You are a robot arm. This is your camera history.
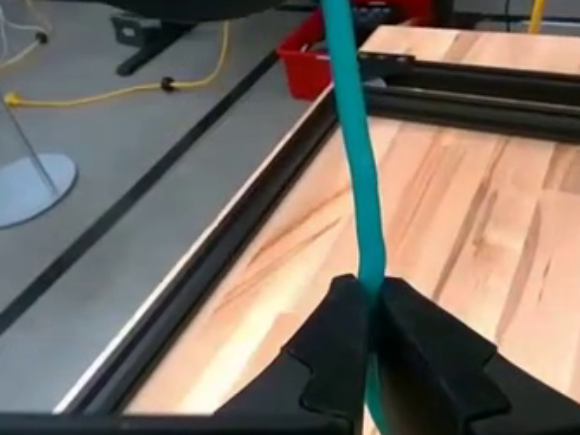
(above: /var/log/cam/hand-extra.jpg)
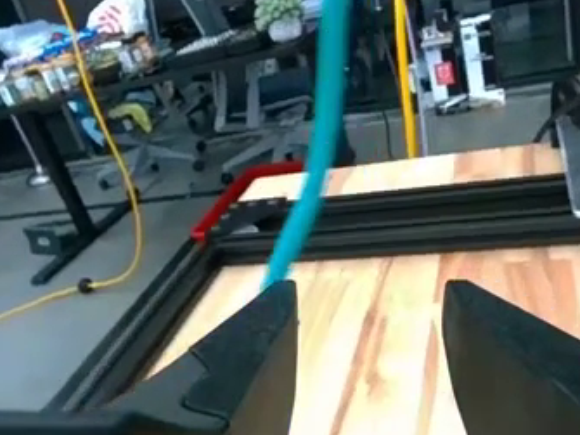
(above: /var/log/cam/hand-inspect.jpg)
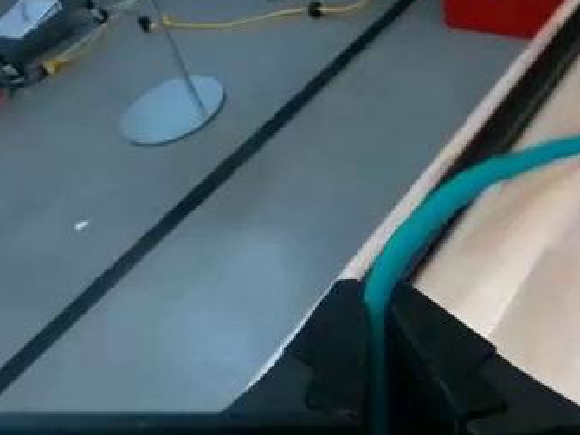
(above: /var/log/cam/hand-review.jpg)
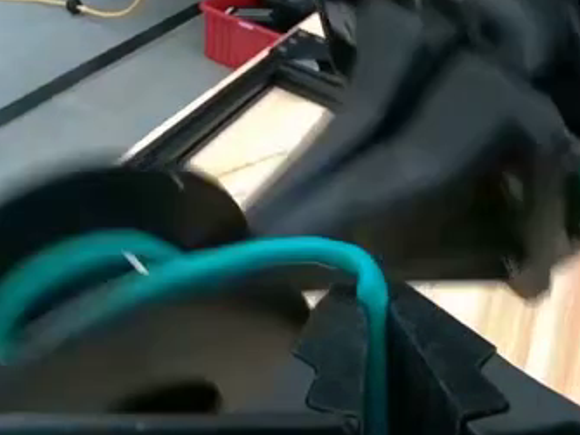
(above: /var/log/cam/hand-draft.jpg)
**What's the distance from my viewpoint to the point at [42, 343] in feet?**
0.3

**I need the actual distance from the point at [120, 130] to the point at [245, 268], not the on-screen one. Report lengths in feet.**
5.7

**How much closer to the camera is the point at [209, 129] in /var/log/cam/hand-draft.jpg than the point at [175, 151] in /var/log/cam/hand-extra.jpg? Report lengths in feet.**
5.3

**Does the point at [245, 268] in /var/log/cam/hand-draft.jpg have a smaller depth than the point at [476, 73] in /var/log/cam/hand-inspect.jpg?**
Yes

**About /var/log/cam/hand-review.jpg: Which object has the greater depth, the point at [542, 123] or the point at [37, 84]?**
point at [37, 84]

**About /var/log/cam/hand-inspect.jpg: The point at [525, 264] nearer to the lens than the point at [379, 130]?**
Yes

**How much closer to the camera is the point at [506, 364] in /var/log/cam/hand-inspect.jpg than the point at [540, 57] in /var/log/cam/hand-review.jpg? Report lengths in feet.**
1.1

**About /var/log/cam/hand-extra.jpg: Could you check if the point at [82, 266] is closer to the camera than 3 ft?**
No

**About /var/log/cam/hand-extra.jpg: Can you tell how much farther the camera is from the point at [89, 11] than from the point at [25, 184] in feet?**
4.4

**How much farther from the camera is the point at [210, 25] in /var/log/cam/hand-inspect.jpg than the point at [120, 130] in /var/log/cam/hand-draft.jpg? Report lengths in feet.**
2.3

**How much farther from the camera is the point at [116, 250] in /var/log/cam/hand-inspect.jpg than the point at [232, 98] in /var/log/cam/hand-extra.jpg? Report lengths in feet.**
1.2

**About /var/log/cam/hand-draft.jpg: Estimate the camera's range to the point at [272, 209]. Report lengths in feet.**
0.4

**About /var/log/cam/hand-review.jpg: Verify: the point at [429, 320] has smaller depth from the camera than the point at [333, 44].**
Yes

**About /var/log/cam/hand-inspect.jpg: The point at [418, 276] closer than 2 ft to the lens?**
Yes

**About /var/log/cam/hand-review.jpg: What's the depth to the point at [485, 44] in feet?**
6.2

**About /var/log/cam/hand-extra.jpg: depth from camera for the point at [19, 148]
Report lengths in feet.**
7.6

